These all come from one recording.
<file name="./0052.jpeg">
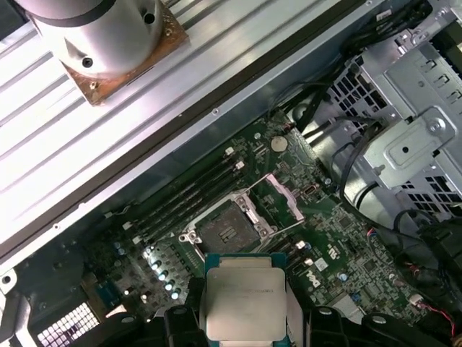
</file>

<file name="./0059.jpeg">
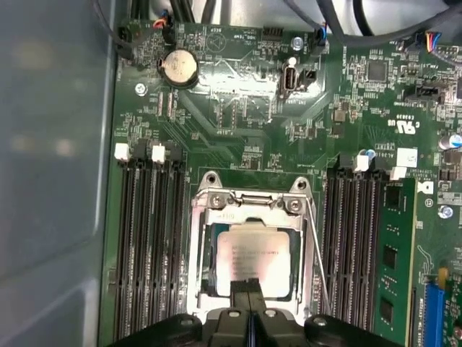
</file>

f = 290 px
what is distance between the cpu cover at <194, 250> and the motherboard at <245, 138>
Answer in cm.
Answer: around 7.4 cm
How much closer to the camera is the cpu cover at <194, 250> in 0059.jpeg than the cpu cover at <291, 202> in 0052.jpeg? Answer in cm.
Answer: 11.9 cm
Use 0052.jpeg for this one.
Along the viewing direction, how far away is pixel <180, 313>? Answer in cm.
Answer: around 10.8 cm
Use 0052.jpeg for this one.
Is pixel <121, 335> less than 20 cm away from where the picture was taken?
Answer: yep
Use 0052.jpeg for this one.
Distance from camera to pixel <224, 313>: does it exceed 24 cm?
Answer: nope
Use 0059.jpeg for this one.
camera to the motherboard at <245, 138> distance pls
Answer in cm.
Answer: around 17.7 cm
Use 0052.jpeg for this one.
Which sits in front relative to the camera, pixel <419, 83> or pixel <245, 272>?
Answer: pixel <245, 272>
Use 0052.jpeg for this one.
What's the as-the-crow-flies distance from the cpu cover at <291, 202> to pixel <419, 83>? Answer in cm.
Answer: around 16.7 cm
